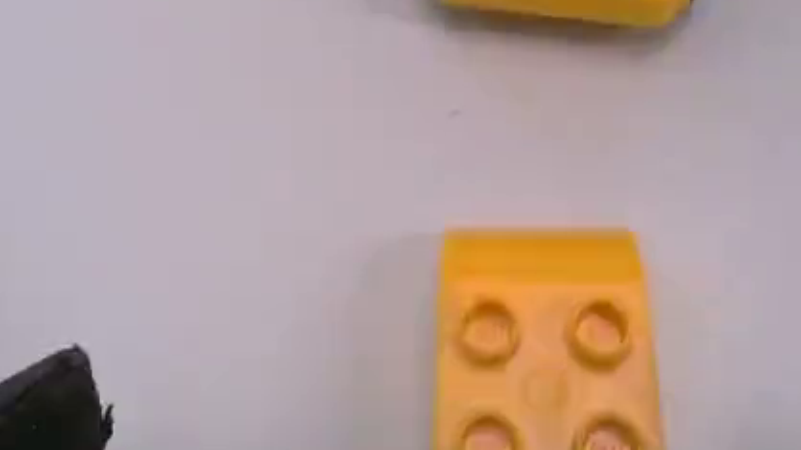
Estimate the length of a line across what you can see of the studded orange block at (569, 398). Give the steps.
Physical size ≈ 3.0 cm
Opposite edges: (434, 398), (660, 398)
Size in the image = 660 - 434 = 226 px
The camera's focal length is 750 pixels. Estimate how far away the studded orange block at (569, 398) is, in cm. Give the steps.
Depth = focal length * physical size / size in the image = 750 * 3.0 / 226 = 10.0 cm
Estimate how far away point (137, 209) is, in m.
0.148
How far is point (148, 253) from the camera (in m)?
0.143
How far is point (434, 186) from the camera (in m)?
0.148
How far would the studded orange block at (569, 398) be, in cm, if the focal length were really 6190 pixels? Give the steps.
Depth = focal length * physical size / size in the image = 6190 * 3.0 / 226 = 82.2 cm
